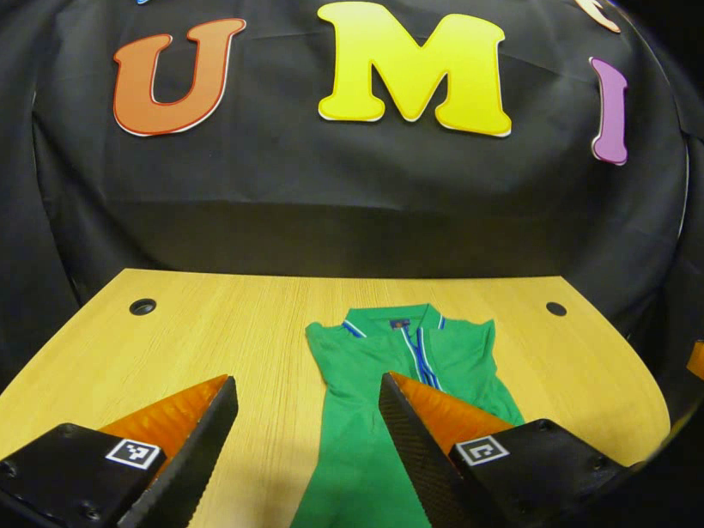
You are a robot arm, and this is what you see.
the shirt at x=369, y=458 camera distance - 20.6cm.
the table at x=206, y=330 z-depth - 37.1cm.
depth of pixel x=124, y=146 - 33.1cm.
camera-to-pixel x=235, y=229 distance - 44.3cm.
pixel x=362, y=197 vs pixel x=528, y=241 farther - Pixel x=528, y=241.
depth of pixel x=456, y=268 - 51.1cm.
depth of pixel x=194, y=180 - 38.7cm.
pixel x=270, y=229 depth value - 44.7cm.
